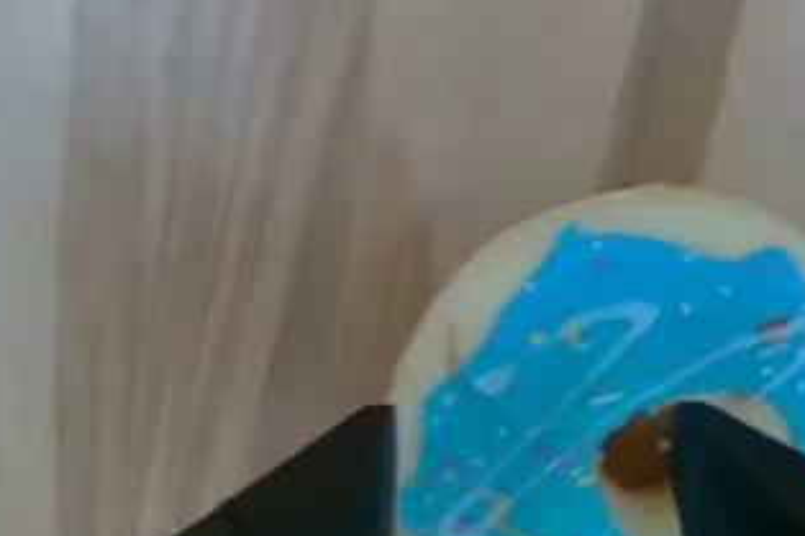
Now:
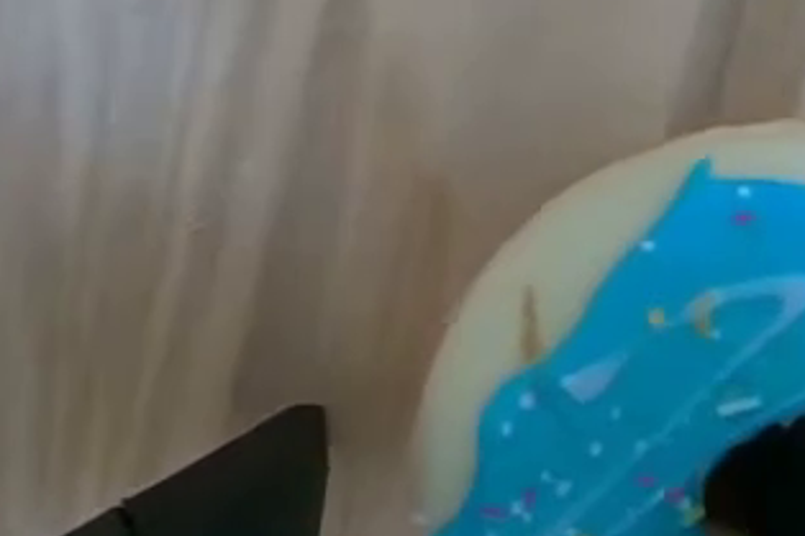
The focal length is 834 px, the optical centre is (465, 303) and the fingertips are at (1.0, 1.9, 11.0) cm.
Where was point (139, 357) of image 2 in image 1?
[198, 353]
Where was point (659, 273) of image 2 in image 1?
[539, 304]
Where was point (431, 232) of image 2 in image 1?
[417, 260]
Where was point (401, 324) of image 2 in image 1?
[393, 330]
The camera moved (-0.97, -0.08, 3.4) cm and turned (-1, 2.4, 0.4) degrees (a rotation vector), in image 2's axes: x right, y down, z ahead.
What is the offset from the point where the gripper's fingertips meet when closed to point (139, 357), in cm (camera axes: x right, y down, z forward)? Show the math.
Same point in image 1: (198, 353)
Lens distortion: small
Without the rotation = (198, 353) rotated by (1, -2.4, -0.4) degrees = (160, 341)
Disparity in x = 160 - 139 = 21 px
Pixels from centre = 160 - 465 = -305 px
Depth = (focal length * move right - pixels from centre * move ahead) / disparity = (834 * (-0.97) - (-305) * 3.4) / 21 = (-808.98 - (-1037)) / 21 = 228.02 / 21 = 10.9 cm
Right of the camera = (x - centre x) * depth / focal length = (139 - 465) * 10.9 / 834 = -4.3 cm
Down from the camera = (y - centre y) * depth / focal length = (357 - 303) * 10.9 / 834 = 0.7 cm
Offset = (right, down, depth) - fingertips = (-4.3, 0.7, 10.9) - (1.0, 1.9, 11.0) = (-5.3, -1.2, -0.1) cm
Between the fingers? no
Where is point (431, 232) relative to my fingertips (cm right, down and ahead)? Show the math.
Same point in image 1: (417, 260)
Lens distortion: small
Without the rotation = (417, 260) rotated by (1, -2.4, -0.4) degrees = (381, 246)
Disparity in x = 381 - 431 = -50 px
Pixels from centre = 381 - 465 = -84 px
Depth = (focal length * move right - pixels from centre * move ahead) / disparity = (834 * (-0.97) - (-84) * 3.4) / (-50) = (-808.98 - (-285.6)) / (-50) = -523.38 / (-50) = 10.5 cm
Right of the camera = (x - centre x) * depth / focal length = (431 - 465) * 10.5 / 834 = -0.4 cm
Down from the camera = (y - centre y) * depth / focal length = (232 - 303) * 10.5 / 834 = -0.9 cm
Offset = (right, down, depth) - fingertips = (-0.4, -0.9, 10.5) - (1.0, 1.9, 11.0) = (-1.4, -2.8, -0.5) cm
Between the fingers? no
